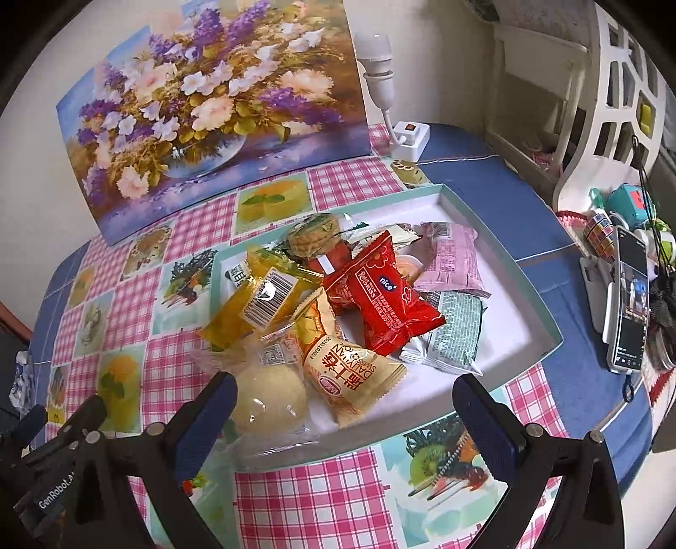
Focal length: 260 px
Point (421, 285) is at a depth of 211 millimetres.
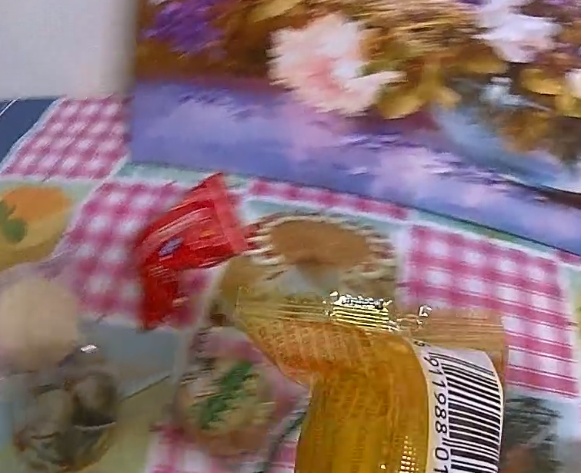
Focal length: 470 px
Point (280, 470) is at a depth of 213 millimetres.
